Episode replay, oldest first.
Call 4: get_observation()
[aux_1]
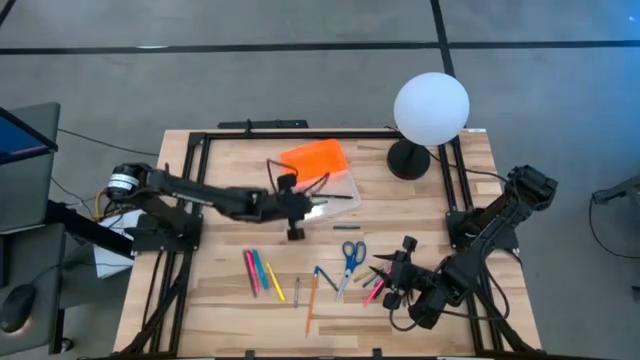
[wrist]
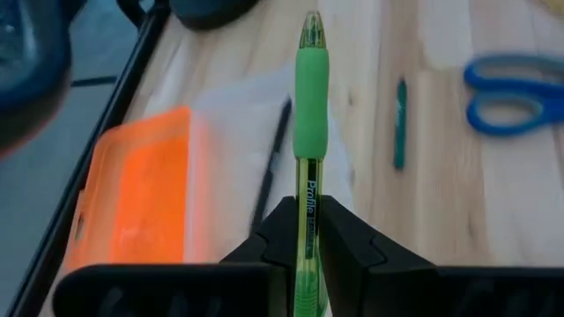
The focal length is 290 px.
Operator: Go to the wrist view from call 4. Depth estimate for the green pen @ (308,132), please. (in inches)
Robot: Approximately 3.5 inches.
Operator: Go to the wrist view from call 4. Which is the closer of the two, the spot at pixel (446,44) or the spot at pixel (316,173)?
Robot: The spot at pixel (316,173).
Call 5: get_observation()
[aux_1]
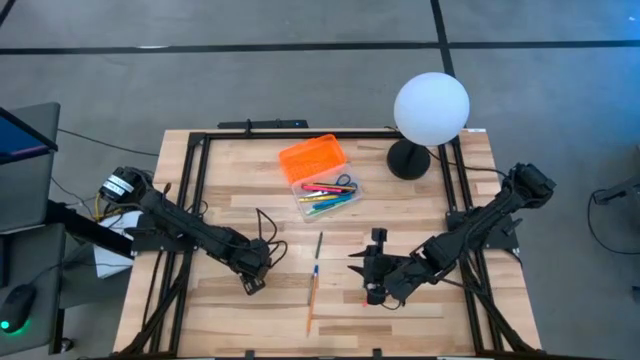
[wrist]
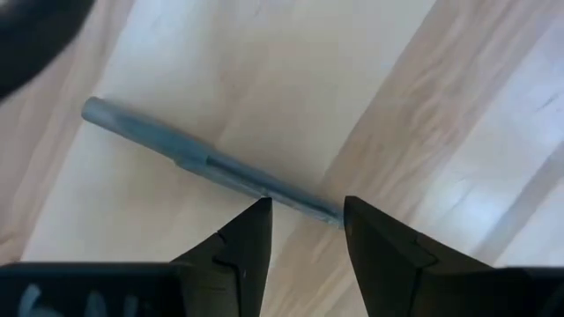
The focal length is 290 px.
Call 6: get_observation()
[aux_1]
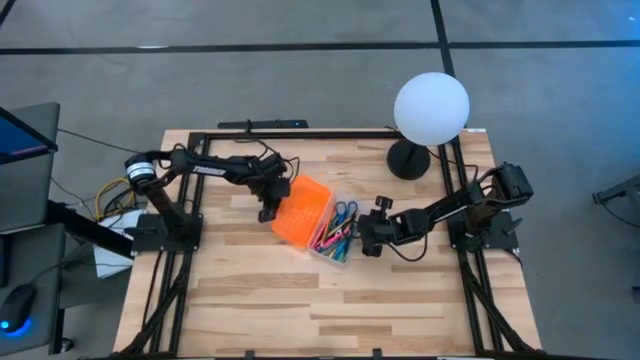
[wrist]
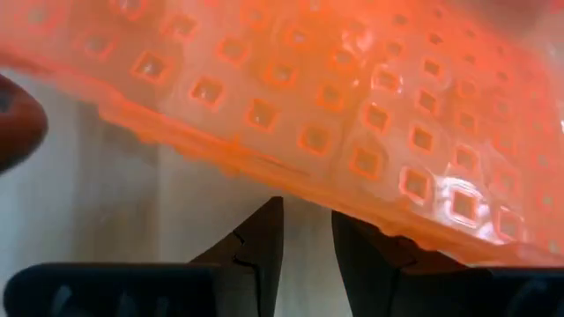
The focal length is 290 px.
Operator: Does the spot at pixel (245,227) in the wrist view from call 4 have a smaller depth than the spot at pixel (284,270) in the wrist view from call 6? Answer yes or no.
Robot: No.
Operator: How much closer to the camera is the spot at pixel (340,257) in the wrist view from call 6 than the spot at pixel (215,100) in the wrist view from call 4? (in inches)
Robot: 9.2 inches.
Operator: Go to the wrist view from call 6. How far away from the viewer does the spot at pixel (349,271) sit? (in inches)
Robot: Approximately 3.4 inches.
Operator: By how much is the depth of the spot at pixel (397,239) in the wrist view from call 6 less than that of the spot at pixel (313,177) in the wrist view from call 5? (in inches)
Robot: 1.8 inches.
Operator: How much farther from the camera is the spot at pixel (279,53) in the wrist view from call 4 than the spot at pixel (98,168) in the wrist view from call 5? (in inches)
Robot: 8.8 inches.
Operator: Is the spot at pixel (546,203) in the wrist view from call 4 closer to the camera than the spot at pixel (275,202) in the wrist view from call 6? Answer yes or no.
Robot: No.
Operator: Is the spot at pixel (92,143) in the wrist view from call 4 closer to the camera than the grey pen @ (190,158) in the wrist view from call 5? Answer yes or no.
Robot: No.
